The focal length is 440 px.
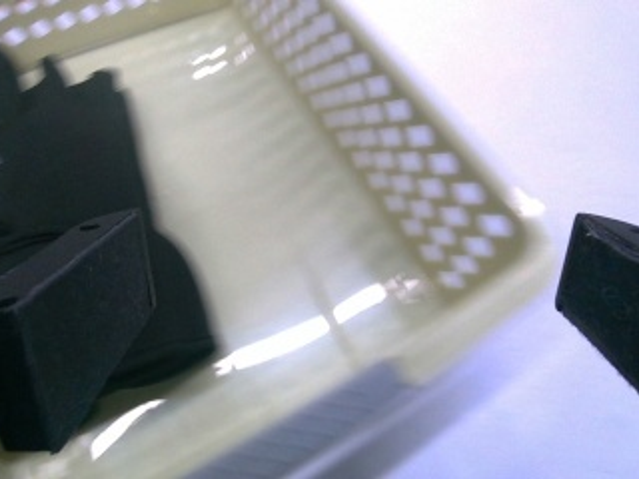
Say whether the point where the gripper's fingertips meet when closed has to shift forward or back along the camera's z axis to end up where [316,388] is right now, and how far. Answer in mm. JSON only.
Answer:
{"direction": "forward", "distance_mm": 80}

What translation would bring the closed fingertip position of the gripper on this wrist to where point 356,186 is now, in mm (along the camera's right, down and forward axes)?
(13, -24, 127)

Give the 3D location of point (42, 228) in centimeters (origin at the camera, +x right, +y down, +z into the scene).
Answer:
(-11.4, -0.5, 18.0)

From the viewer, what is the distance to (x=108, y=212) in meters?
0.191

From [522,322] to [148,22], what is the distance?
0.290m

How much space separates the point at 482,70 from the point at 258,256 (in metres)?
0.192

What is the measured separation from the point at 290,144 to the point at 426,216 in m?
0.095

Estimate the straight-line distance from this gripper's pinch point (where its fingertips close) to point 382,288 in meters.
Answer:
0.107

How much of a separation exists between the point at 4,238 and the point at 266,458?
14.0 centimetres

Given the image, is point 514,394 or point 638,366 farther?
point 514,394

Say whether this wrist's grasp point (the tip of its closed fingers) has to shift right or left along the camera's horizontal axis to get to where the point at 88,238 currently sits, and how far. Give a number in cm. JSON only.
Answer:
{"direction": "left", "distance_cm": 4.6}

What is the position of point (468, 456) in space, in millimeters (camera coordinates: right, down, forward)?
(62, 90, 177)

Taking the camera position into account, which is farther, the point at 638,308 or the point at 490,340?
the point at 490,340

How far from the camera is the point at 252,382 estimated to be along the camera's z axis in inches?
7.37

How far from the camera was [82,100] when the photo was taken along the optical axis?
222 millimetres

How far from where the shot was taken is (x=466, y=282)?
0.605ft

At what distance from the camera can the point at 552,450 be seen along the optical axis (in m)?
0.179

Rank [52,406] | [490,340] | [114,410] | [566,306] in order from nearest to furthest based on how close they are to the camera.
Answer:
[52,406] → [566,306] → [114,410] → [490,340]

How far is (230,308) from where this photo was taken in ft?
0.657

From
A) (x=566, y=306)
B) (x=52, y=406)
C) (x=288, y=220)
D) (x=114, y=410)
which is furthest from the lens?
(x=288, y=220)

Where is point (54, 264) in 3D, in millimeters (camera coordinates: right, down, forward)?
(-40, 4, 66)

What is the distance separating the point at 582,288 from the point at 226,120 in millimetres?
216

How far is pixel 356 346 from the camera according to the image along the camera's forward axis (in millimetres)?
195

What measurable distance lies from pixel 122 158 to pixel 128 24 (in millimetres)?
130

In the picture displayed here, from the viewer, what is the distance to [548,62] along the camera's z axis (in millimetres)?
286

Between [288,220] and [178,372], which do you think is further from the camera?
[288,220]

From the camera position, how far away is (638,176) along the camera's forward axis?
0.806 ft
